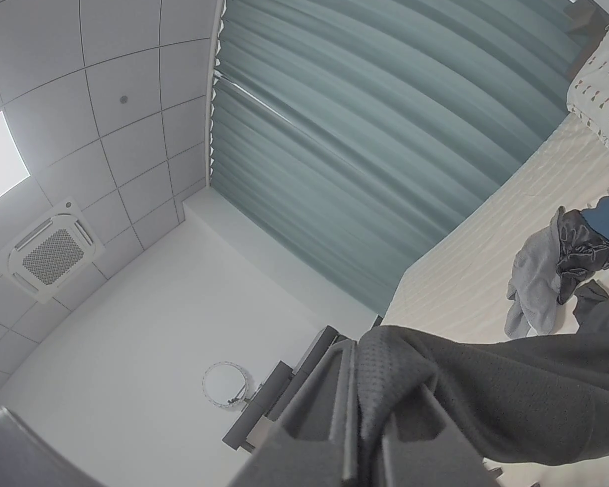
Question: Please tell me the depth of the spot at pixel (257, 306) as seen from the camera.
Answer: Depth: 124.0 inches.

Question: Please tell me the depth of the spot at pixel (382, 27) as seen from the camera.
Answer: Depth: 45.3 inches.

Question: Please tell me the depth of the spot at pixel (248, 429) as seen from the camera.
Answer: Depth: 88.7 inches.

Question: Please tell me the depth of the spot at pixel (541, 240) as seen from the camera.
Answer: Depth: 16.9 inches.

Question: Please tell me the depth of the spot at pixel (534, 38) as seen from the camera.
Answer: Depth: 27.9 inches.

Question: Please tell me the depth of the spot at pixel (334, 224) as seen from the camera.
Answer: Depth: 99.5 inches.

